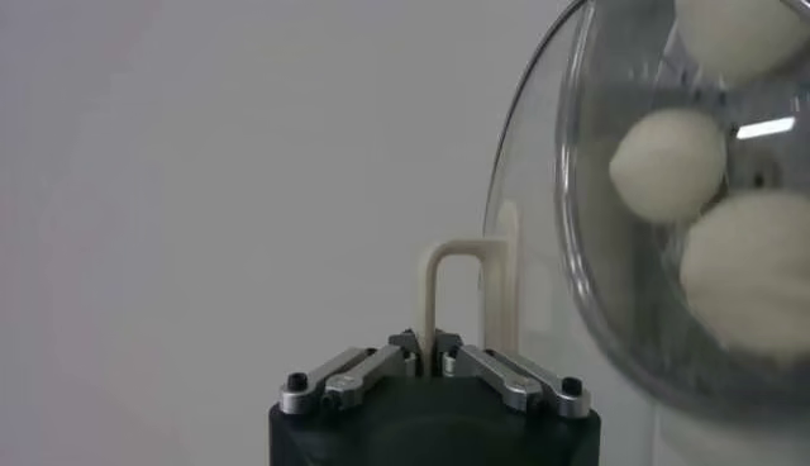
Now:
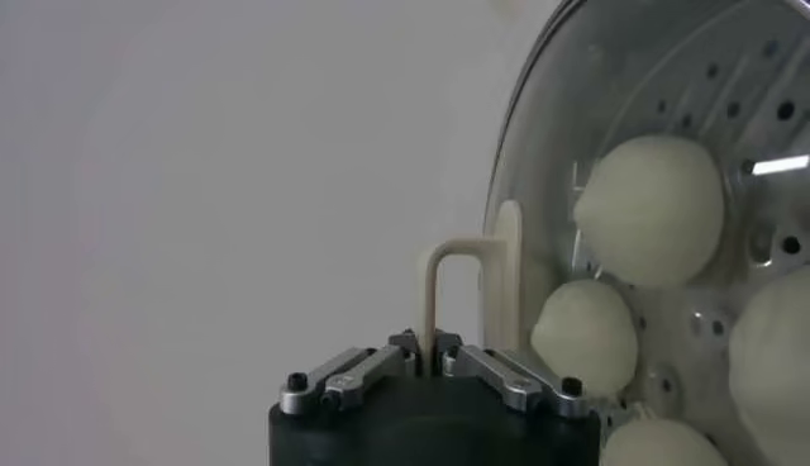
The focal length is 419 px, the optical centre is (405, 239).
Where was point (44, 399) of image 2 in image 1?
[119, 292]
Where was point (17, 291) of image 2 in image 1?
[99, 191]
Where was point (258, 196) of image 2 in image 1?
[322, 112]
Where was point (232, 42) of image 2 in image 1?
out of view
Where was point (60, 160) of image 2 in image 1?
[141, 68]
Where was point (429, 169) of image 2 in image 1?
[489, 92]
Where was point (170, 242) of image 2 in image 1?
[237, 152]
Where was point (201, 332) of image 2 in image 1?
[262, 240]
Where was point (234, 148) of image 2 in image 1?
[301, 64]
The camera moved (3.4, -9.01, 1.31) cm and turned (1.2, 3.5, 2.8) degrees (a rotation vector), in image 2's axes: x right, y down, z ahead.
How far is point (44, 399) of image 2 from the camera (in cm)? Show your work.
Same point in image 1: (119, 292)
Lens distortion: small
Corrected for the turn = (119, 292) rotated by (-1.2, -3.5, -2.8) degrees = (82, 319)
Disparity in y = 319 - 399 = -80 px
Pixels from centre = 319 - 239 = 80 px
Depth = (focal length × move down - pixels from centre × move ahead) / disparity = (419 × (-9.01) - 80 × 1.31) / (-80) = (-3775.19 - 104.8) / (-80) = -3879.99 / (-80) = 48.5 cm
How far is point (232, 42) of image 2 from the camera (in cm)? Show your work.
Same point in image 1: out of view, so can't triangulate
Estimated depth ≈ 49.2 cm
